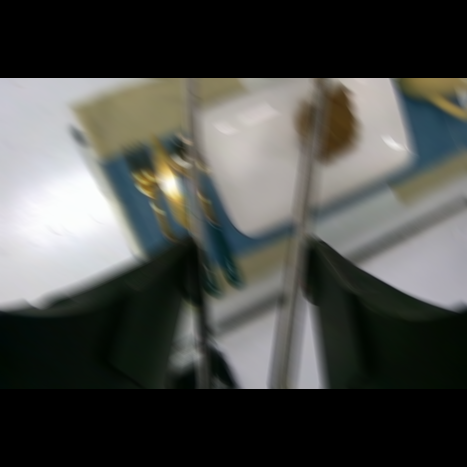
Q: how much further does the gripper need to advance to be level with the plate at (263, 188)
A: The plate at (263, 188) is 17 cm ahead.
